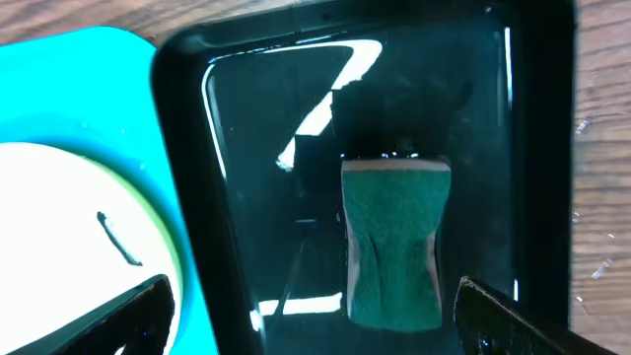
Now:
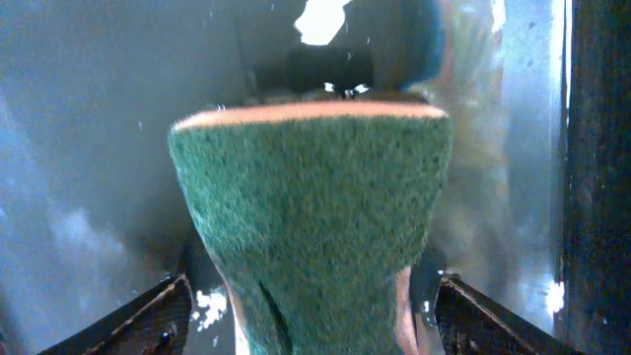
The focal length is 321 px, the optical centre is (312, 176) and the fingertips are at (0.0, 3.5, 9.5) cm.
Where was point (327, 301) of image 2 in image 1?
[398, 242]
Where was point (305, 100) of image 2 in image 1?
[390, 156]
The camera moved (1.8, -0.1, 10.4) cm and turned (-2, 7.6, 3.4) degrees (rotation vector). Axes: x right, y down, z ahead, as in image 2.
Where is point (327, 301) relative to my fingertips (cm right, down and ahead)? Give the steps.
Same point in image 1: (398, 242)
Lens distortion: small
Without the rotation = (398, 242) rotated by (2, -7.6, -3.4) degrees = (357, 225)
Shift in y = 225 - 301 = -76 px
Pixels from centre = 225 - 176 = 49 px
Depth = (focal length * move down - pixels from centre * move ahead) / shift = (321 * (-0.1) - 49 * 10.4) / (-76) = (-32.1 - 509.6) / (-76) = -541.7 / (-76) = 7.1 cm
Right of the camera = (x - centre x) * depth / focal length = (327 - 312) * 7.1 / 321 = 0.3 cm
Down from the camera = (y - centre y) * depth / focal length = (301 - 176) * 7.1 / 321 = 2.8 cm
From the fingertips = (right, down, depth) - fingertips = (0.3, 2.8, 7.1) - (0.0, 3.5, 9.5) = (0.3, -0.7, -2.4) cm
Is that point where the fingertips would close? maybe
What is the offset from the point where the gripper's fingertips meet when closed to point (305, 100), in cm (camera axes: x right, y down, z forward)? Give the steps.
Same point in image 1: (390, 156)
Lens distortion: small
Without the rotation = (390, 156) rotated by (2, -7.6, -3.4) degrees = (345, 142)
Shift in y = 142 - 100 = 42 px
Pixels from centre = 142 - 176 = -34 px
Depth = (focal length * move down - pixels from centre * move ahead) / shift = (321 * (-0.1) - (-34) * 10.4) / 42 = (-32.1 - (-353.6)) / 42 = 321.5 / 42 = 7.7 cm
Right of the camera = (x - centre x) * depth / focal length = (305 - 312) * 7.7 / 321 = -0.2 cm
Down from the camera = (y - centre y) * depth / focal length = (100 - 176) * 7.7 / 321 = -1.8 cm
From the fingertips = (right, down, depth) - fingertips = (-0.2, -1.8, 7.7) - (0.0, 3.5, 9.5) = (-0.2, -5.3, -1.8) cm
Is that point where the fingertips would close? no
